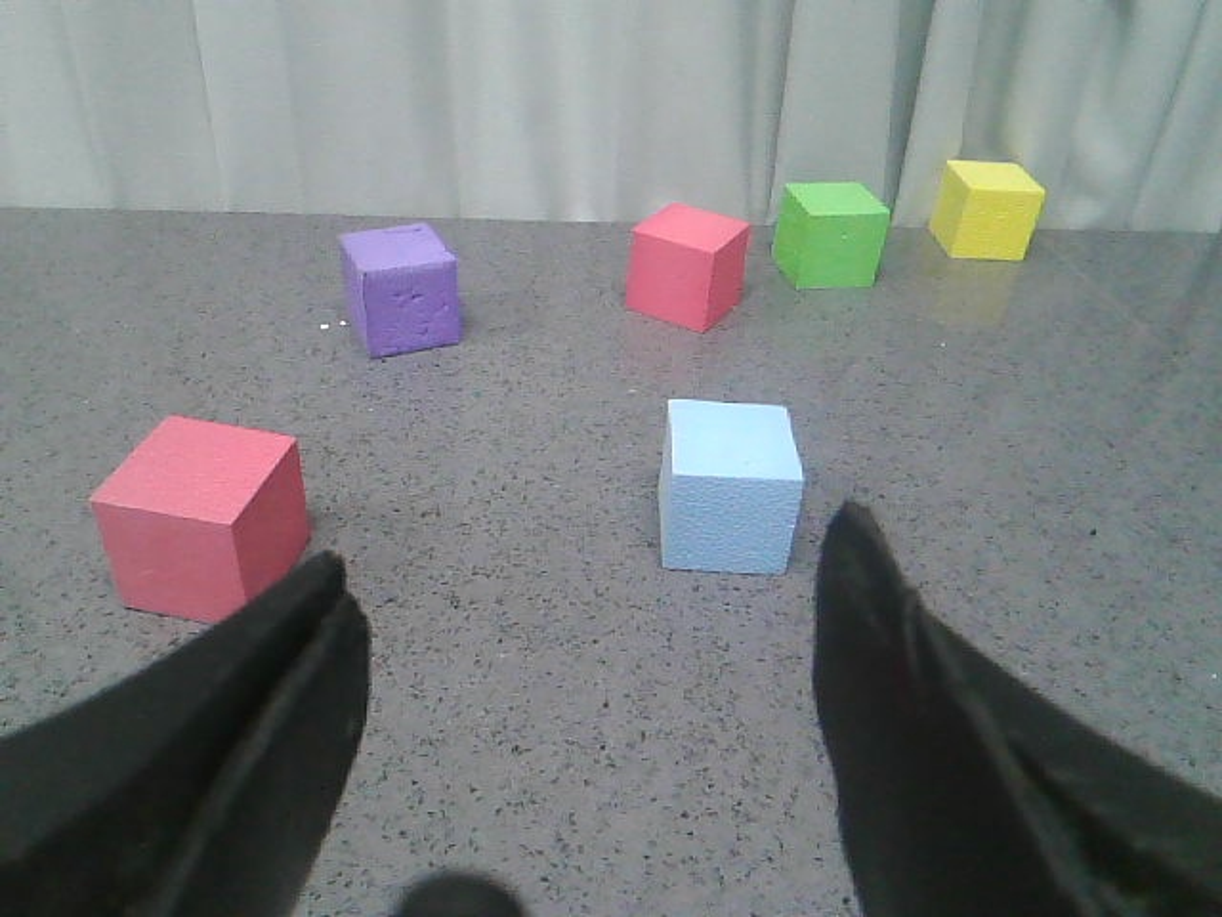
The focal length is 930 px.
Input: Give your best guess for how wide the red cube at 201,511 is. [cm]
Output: Approximately 9.2 centimetres
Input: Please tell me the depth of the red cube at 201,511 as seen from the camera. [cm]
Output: Approximately 37.1 centimetres
